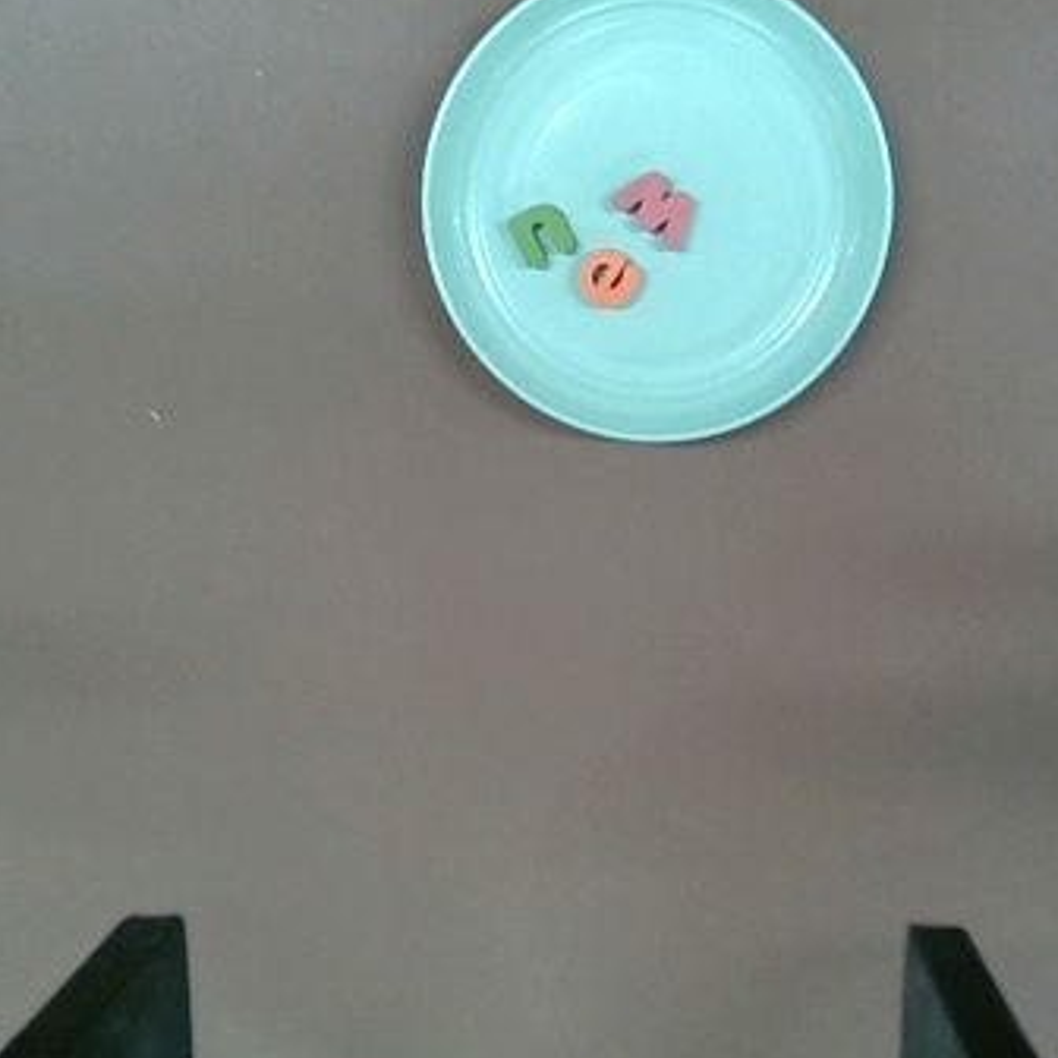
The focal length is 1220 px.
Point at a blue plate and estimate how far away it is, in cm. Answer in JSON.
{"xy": [681, 70], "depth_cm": 51.9}
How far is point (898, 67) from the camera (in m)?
0.524
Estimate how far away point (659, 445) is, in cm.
56.3
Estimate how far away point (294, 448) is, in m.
0.562
